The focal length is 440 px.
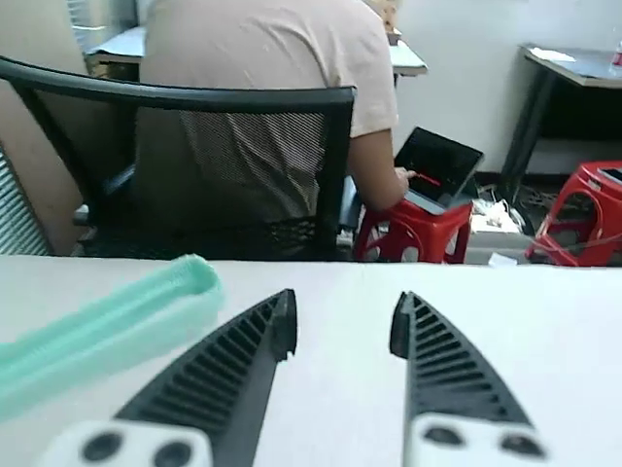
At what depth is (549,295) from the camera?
0.519 metres

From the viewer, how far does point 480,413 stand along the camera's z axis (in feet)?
0.270

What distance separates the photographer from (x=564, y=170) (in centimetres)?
235.6

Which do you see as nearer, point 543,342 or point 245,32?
point 543,342

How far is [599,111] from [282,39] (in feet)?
7.060

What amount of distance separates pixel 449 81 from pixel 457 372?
2320 mm

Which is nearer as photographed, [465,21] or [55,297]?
[55,297]

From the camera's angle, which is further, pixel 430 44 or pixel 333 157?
pixel 430 44

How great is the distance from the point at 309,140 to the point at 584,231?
1643 millimetres

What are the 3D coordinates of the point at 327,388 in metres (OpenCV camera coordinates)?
(0.006, 0.136, 0.386)

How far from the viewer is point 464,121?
230.2 cm

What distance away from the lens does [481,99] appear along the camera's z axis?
2253mm

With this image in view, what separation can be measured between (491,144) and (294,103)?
210.9cm

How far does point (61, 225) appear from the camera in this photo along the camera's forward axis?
4.175ft

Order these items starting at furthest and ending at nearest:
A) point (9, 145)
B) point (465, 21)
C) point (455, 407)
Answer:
point (465, 21), point (9, 145), point (455, 407)

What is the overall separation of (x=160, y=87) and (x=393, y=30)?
67.12 inches

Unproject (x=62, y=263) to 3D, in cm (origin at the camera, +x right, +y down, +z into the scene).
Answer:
(-30.1, 3.4, 51.3)

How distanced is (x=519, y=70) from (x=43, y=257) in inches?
90.43

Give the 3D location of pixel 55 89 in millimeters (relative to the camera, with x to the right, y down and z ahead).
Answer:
(-328, -178, 544)

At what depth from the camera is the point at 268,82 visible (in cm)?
65.4

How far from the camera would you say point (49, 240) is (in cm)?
124.1

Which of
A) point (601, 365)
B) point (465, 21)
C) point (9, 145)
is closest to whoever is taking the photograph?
point (601, 365)

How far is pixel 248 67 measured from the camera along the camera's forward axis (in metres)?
0.649
